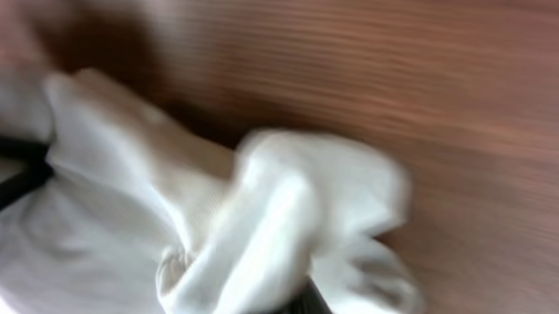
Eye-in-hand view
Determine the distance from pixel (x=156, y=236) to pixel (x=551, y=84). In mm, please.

about 163 mm

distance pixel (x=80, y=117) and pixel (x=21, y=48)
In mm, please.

about 81 mm

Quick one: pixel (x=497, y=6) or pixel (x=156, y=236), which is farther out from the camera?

pixel (x=156, y=236)

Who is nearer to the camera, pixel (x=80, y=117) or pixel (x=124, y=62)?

pixel (x=80, y=117)

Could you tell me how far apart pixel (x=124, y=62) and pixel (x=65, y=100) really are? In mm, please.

about 39 mm

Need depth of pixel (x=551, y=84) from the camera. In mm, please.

about 127 mm

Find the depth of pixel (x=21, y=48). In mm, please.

about 190 mm

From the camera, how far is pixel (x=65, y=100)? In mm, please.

about 145 mm

